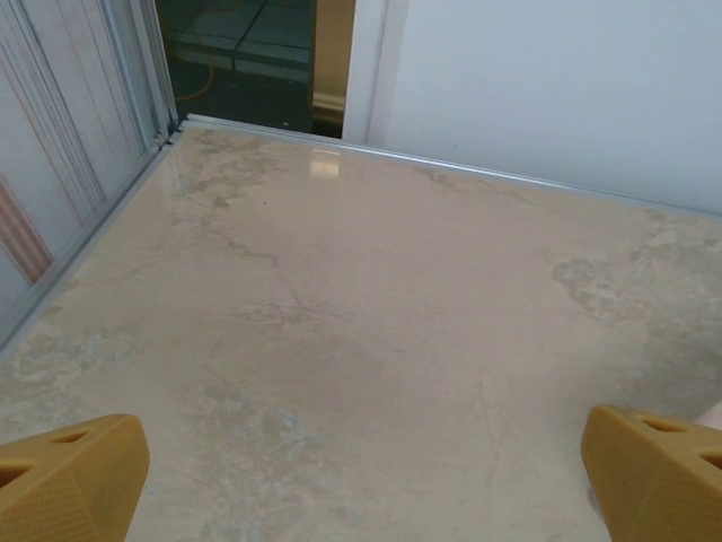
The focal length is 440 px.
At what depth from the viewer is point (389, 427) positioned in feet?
1.079

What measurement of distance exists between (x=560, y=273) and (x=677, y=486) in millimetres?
423

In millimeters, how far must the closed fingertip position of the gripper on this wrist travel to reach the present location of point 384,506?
235

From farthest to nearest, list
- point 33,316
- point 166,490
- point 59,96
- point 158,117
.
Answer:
point 158,117
point 59,96
point 33,316
point 166,490

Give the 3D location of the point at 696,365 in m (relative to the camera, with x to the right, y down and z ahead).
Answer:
(0.310, 0.088, 0.396)

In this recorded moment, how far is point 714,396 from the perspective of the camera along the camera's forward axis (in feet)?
1.234

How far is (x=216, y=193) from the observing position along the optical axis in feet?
1.583

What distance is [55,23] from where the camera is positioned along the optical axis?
39.5 centimetres

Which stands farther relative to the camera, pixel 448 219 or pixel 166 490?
pixel 448 219

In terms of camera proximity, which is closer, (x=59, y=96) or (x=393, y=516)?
(x=393, y=516)

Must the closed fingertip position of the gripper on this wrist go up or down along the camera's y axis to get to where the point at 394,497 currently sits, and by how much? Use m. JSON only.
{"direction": "down", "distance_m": 0.121}

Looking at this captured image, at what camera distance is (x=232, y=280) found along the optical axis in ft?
1.329

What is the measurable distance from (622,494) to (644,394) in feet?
1.169

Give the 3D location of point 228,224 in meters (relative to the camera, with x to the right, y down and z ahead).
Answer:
(-0.132, -0.045, 0.453)

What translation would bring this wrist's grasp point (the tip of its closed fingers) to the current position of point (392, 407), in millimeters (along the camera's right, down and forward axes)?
(27, 73, 246)

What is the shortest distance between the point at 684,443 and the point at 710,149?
2.257ft

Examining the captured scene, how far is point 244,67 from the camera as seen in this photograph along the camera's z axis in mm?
2333

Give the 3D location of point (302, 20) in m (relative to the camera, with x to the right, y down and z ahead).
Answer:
(-0.332, -1.531, 2.706)

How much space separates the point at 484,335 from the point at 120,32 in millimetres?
494

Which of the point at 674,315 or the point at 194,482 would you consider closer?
the point at 194,482

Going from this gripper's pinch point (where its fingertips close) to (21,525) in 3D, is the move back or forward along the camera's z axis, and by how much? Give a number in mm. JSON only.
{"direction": "back", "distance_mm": 31}

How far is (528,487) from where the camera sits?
0.310 metres

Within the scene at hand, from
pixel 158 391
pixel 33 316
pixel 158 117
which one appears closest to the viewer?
pixel 158 391

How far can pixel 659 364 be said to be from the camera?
39.3 cm

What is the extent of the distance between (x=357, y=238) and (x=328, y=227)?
0.108ft

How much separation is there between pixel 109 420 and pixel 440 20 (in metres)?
0.569

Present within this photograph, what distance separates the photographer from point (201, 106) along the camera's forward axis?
2033 millimetres
